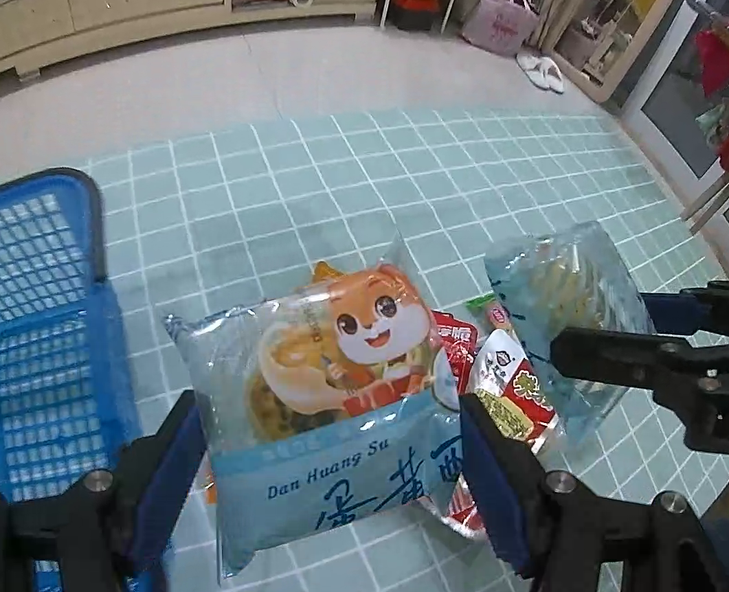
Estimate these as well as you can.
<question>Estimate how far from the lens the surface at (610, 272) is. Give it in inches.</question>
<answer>5.8 in</answer>
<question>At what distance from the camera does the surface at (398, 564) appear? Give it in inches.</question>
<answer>9.4 in</answer>
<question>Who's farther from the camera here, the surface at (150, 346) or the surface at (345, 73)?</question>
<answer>The surface at (345, 73)</answer>
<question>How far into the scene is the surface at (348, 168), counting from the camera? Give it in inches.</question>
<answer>15.5 in</answer>
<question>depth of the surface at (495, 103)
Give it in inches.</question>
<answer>51.0 in</answer>
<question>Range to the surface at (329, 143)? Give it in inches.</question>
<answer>16.0 in</answer>
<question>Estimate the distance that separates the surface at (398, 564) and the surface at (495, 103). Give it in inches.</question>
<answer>55.7 in</answer>
